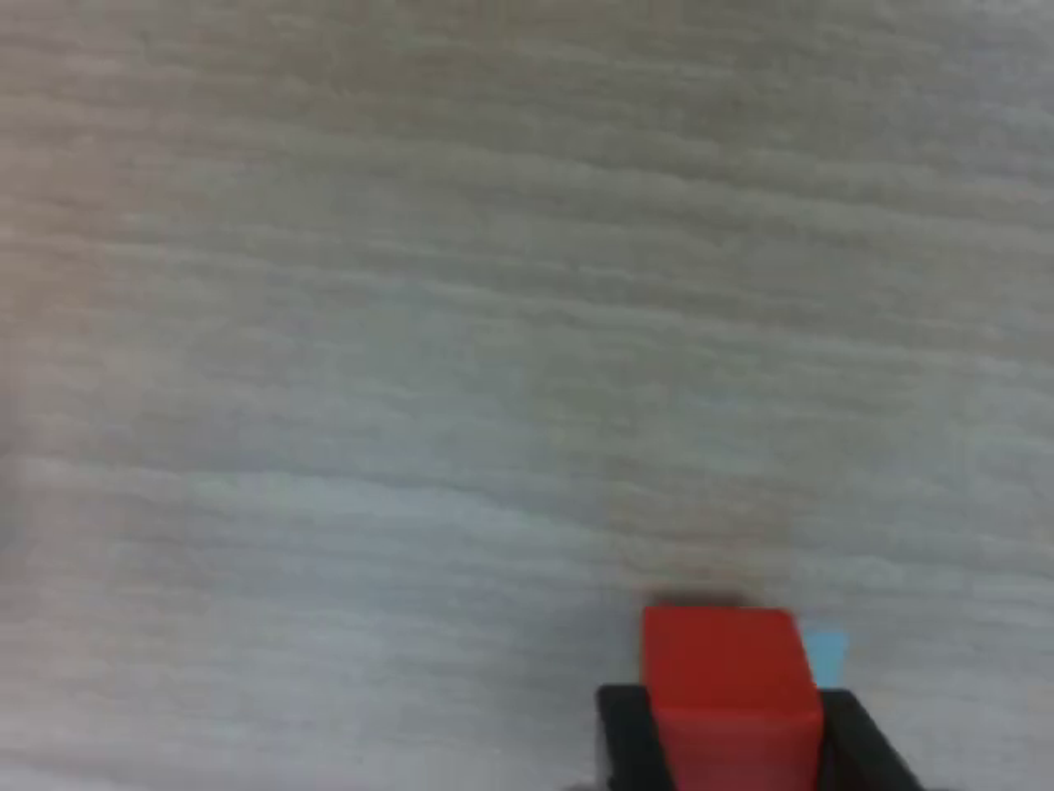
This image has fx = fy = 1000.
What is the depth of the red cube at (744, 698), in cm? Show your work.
Real size ≈ 2.5 cm
Edge pixels: (651, 698), (819, 698)
Size in the image = 819 - 651 = 168 px
Depth = focal length * real size / size in the image = 1000 * 2.5 / 168 = 14.9 cm
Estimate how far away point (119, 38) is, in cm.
14.3
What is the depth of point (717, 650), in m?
0.164
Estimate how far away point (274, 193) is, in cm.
15.2
